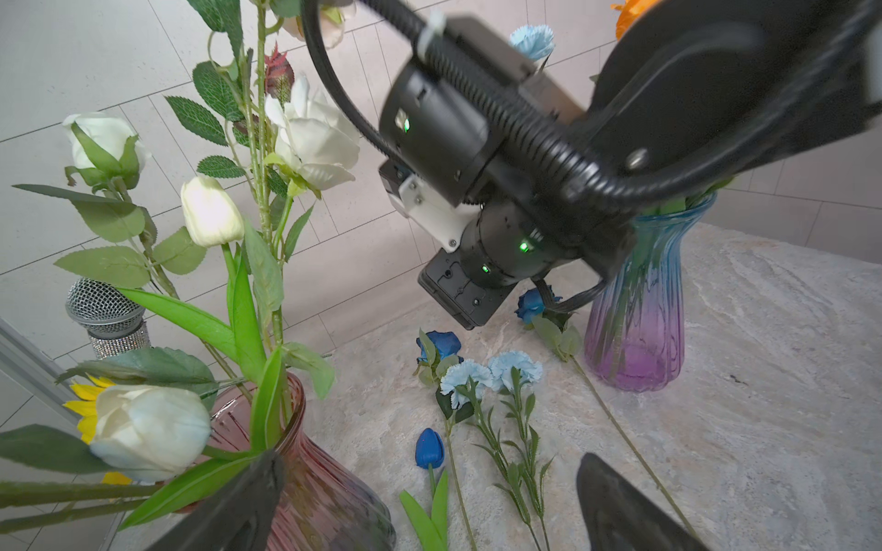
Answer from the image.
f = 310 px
In gripper-forward terms, how far away is the tulip bud at (x=430, y=448) from the tips in centimeters? Round it. -> Roughly 18 cm.
